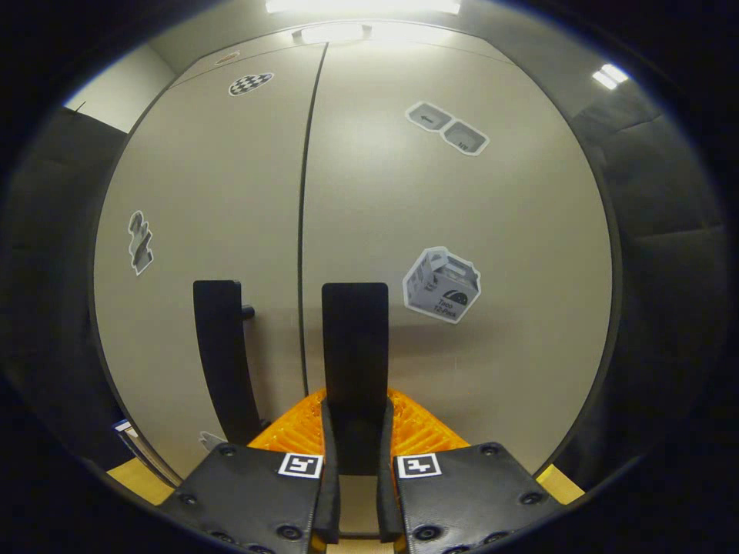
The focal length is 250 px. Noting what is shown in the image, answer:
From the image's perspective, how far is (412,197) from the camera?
0.15m

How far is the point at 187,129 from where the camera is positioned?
5.93 inches

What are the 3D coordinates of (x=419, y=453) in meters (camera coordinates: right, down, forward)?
(0.018, 0.067, 0.062)

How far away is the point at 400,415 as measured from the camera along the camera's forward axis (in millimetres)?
91

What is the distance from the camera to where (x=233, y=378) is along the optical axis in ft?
0.33

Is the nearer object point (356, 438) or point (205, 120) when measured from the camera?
point (356, 438)

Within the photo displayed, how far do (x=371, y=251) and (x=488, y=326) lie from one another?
92 millimetres

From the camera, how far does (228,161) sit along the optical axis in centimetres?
14.8

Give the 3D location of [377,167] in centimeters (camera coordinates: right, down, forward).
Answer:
(0.6, -8.2, 14.8)

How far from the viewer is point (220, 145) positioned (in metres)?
0.15

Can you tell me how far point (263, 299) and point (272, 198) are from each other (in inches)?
2.97

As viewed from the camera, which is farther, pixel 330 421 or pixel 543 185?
pixel 543 185

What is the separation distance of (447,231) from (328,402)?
4.98 inches

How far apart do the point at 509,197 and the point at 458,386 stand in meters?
0.15

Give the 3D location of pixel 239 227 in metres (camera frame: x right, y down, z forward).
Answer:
(-0.085, -0.038, 0.145)

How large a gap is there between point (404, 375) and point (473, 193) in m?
0.14

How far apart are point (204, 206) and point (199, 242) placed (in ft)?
0.10

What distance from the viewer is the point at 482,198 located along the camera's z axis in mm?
147

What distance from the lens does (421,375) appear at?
0.465 feet

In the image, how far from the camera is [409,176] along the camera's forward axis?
0.485 ft
